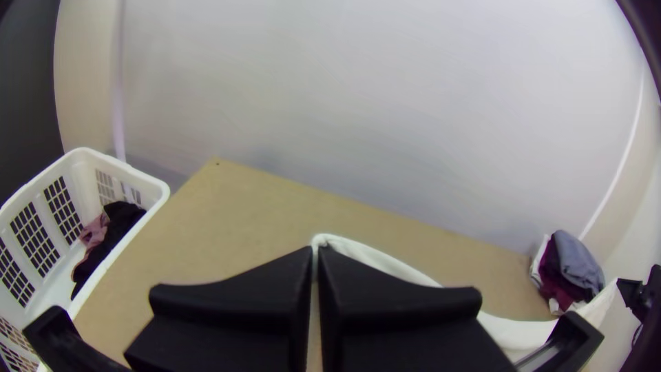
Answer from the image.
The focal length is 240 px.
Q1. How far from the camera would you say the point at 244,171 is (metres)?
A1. The camera is 0.503 metres from the point at 244,171.

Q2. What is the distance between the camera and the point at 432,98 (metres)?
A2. 0.424 metres.

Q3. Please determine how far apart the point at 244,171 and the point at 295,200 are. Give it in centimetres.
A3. About 13.6 centimetres.

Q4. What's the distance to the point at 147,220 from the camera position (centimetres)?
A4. Roughly 33.0 centimetres from the viewpoint.

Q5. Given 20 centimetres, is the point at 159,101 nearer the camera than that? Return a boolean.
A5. False

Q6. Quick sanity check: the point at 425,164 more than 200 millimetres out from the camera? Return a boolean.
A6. True

